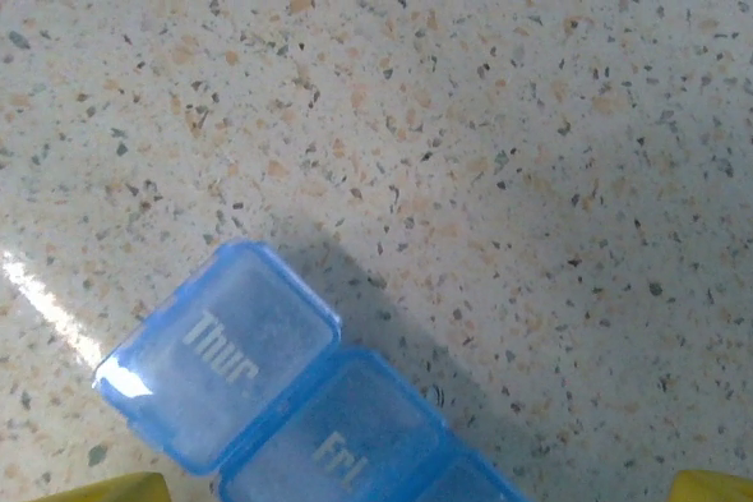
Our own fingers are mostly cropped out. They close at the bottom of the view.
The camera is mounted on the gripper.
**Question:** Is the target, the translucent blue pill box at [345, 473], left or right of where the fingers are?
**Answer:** left

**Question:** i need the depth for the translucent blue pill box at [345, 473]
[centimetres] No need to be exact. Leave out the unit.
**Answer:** 10

